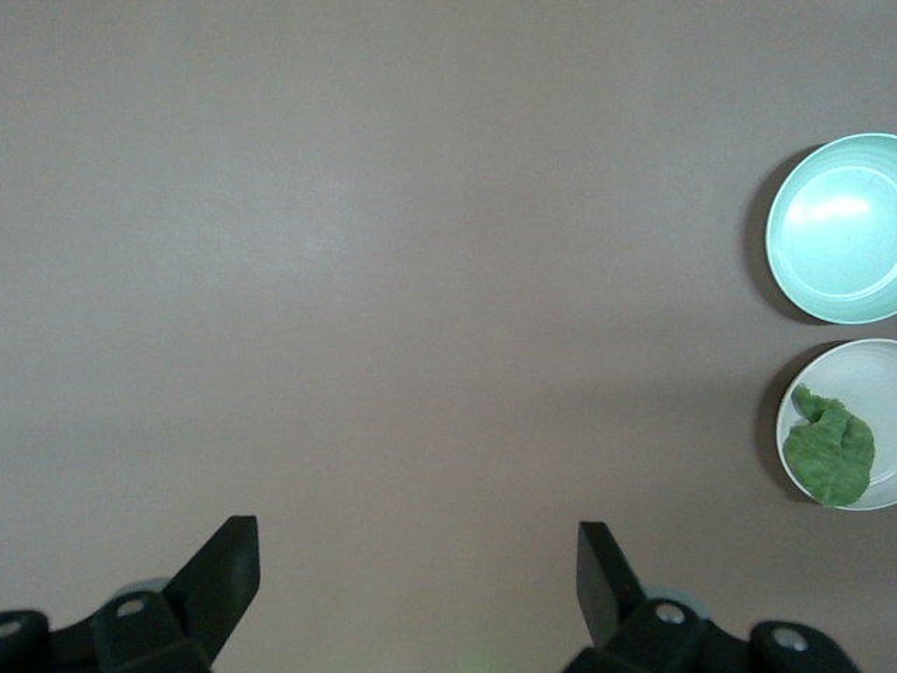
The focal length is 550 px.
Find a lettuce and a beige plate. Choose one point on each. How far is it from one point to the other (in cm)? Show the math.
Lettuce: at (830, 449), depth ≈ 60.6 cm
Beige plate: at (872, 368), depth ≈ 61.1 cm
Difference across the image ≈ 10.5 cm
Depth difference = 61.1 - 60.6 = 0.5 cm
Total distance = √(difference across the image² + depth difference²) = √(10.5² + 0.5²) = 10.5 cm
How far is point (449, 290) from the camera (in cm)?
61.4
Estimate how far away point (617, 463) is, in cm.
63.8
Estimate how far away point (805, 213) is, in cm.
58.4
